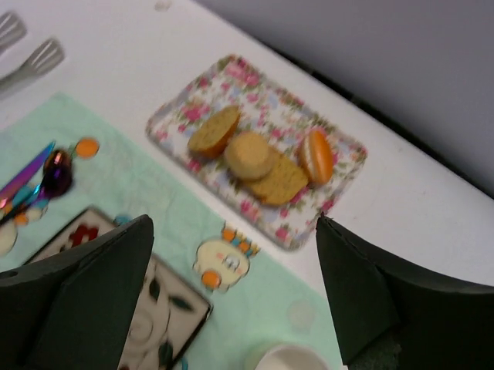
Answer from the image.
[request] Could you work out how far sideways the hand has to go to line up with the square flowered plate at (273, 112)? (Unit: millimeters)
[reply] 48 right
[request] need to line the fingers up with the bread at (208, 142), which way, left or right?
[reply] left
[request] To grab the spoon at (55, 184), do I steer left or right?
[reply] left
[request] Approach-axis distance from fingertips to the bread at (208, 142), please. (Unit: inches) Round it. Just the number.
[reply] 9
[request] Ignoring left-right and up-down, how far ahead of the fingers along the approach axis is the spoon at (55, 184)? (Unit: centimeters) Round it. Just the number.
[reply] 17
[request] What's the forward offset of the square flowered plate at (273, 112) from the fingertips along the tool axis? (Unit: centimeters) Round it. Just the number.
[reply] 33
